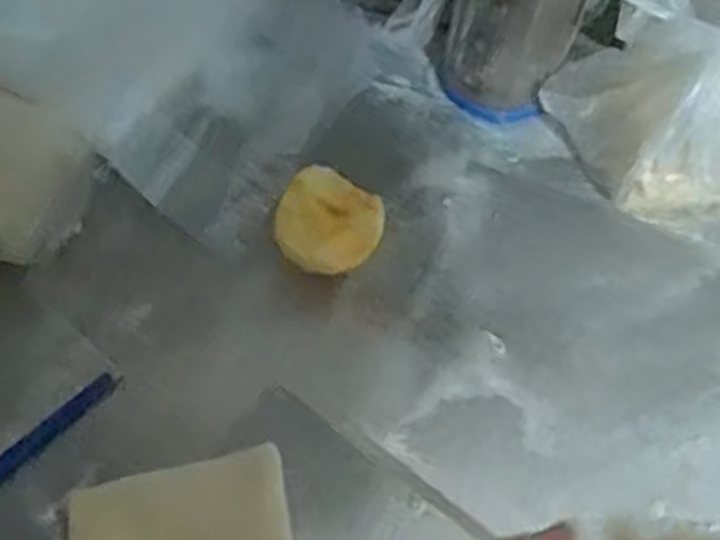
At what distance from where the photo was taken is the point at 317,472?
56.7 cm

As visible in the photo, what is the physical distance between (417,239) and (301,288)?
0.302ft

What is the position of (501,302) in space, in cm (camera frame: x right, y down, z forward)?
(8.8, 2.2, 67.0)

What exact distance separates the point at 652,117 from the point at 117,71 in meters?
0.357

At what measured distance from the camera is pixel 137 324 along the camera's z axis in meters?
0.639

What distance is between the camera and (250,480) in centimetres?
51.5

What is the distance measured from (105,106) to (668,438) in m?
0.420

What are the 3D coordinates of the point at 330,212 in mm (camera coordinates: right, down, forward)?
(-23, -37, 642)

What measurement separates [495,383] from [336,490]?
130mm

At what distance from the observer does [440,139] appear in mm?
737

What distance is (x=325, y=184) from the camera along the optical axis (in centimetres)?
64.0

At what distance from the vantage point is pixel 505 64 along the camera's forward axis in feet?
2.342

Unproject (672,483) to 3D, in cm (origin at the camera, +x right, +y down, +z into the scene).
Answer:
(17.5, 12.4, 60.6)

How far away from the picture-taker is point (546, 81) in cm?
72.2

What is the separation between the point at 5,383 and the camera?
2.003 feet

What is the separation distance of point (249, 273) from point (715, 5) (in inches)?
14.34

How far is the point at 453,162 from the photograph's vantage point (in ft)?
2.391

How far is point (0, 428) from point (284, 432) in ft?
0.591
